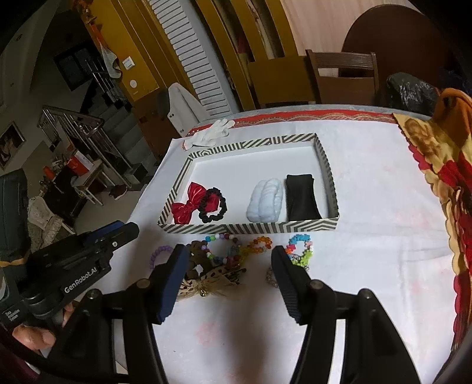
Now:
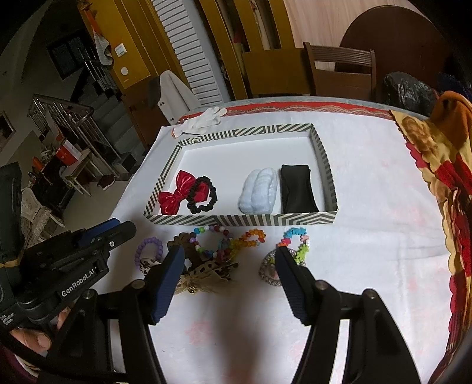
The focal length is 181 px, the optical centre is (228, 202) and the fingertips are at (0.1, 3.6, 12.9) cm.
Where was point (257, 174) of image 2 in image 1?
[264, 184]
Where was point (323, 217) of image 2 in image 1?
[325, 224]
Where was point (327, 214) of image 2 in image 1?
[328, 221]
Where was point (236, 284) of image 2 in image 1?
[244, 288]
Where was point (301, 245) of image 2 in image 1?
[305, 250]
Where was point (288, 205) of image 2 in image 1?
[293, 213]
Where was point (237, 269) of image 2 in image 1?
[245, 274]
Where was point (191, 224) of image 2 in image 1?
[202, 233]
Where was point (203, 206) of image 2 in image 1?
[213, 216]
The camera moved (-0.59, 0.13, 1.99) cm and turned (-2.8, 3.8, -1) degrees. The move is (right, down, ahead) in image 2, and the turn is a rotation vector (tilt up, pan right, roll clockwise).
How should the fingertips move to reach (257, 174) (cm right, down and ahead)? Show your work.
Same point in image 1: (264, 184)
Lens distortion: small
Without the rotation = (264, 184) rotated by (2.8, -3.8, 1) degrees = (252, 176)
Shift in x = 252 - 257 = -5 px, too small to triangulate
Depth by eye ≈ 29.6 cm
Right of the camera ≈ 4.9 cm
Down from the camera ≈ -4.7 cm
From the fingertips = (right, down, depth) - fingertips = (4.9, -4.7, 29.6) - (0.1, 3.6, 12.9) = (4.8, -8.3, 16.7) cm
Would closing now pinch that exact spot? no
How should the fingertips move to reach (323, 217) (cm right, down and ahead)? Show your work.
Same point in image 1: (325, 224)
Lens distortion: too large to triangulate
Depth by eye ≈ 22.7 cm
Right of the camera ≈ 13.3 cm
Down from the camera ≈ 2.1 cm
From the fingertips = (right, down, depth) - fingertips = (13.3, 2.1, 22.7) - (0.1, 3.6, 12.9) = (13.2, -1.5, 9.8) cm
Would closing now pinch that exact spot? no
